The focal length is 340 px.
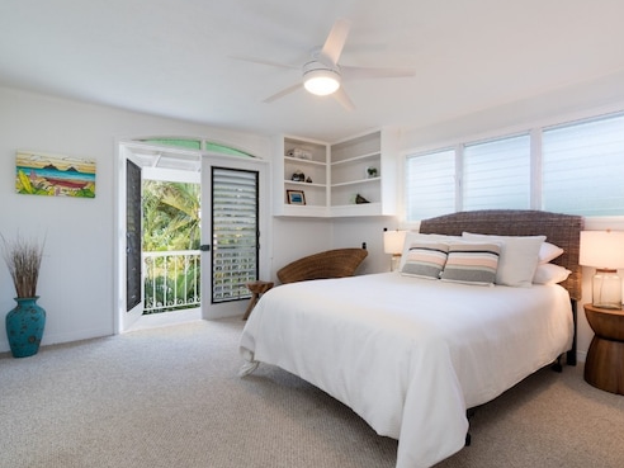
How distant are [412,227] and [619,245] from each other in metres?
2.15

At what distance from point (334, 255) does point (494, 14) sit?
3258 mm

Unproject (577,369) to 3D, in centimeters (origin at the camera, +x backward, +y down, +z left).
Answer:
(-265, 111, -218)

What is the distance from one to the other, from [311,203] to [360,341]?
365cm

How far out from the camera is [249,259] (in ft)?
16.1

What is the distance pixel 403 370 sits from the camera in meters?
1.52

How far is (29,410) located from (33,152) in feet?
8.03

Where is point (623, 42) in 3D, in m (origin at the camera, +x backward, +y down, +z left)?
(-2.25, -1.34, -2.19)

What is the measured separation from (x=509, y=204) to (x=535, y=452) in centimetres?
239

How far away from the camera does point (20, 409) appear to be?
90.2 inches

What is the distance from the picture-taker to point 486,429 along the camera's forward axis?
188 cm

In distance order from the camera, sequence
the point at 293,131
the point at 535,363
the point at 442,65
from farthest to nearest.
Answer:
the point at 293,131 > the point at 442,65 > the point at 535,363

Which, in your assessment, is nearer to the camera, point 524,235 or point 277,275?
point 524,235

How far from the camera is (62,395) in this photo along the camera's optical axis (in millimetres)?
2476

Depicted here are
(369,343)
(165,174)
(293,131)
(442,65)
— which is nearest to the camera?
(369,343)

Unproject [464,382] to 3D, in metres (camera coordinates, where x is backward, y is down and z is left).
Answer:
(-1.61, 0.72, -0.75)

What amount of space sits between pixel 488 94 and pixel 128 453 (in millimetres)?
3896

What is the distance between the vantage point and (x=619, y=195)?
104 inches

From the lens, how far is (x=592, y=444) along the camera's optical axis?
1701mm

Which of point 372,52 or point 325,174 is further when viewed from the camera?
point 325,174

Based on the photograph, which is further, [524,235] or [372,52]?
[524,235]

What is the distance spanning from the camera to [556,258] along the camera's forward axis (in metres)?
2.85

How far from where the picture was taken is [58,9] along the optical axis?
214 cm
